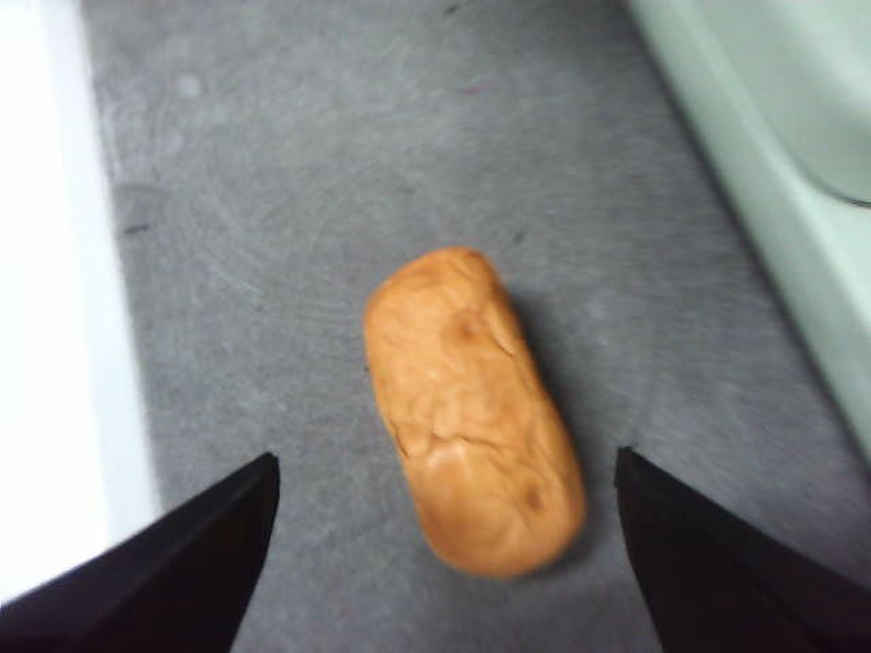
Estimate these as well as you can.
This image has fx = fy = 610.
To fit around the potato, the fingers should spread 42 millimetres.
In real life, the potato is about 91 millimetres long.
